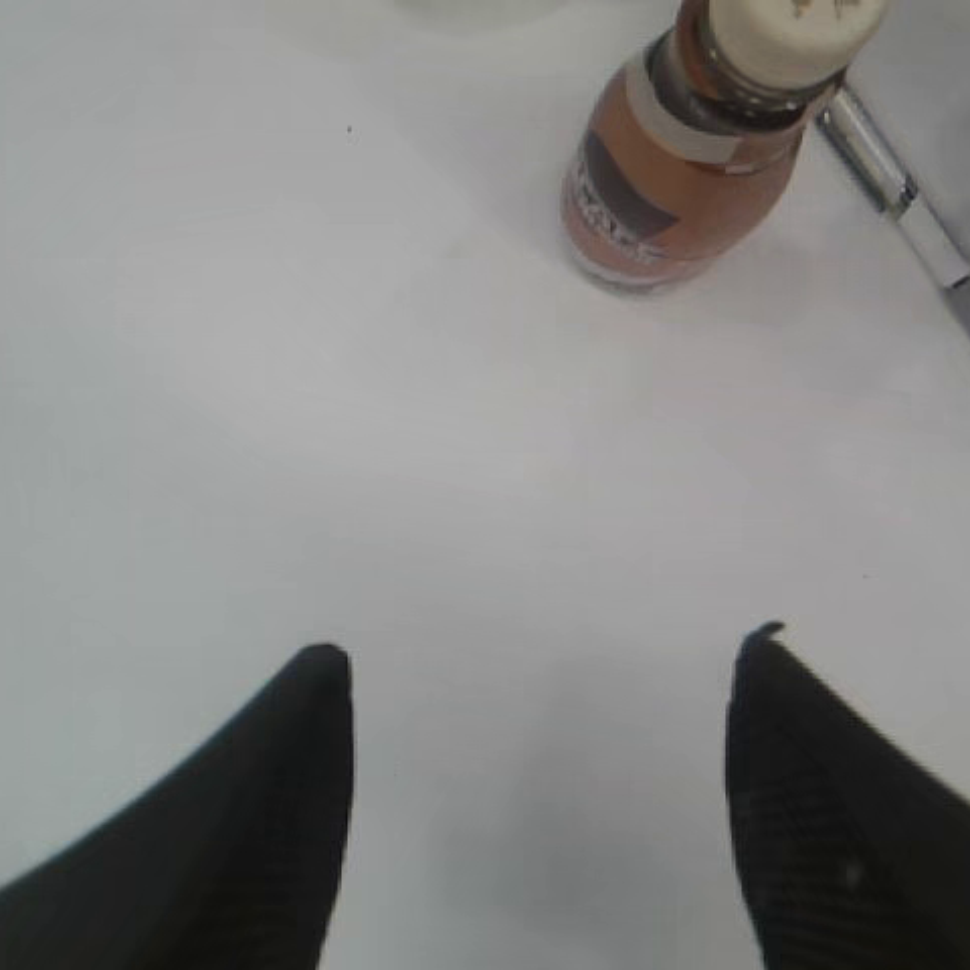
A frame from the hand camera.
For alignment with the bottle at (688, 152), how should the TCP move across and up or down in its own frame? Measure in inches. right by 1.4 inches / up by 2.1 inches
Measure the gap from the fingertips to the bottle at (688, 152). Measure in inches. ~6.3 inches
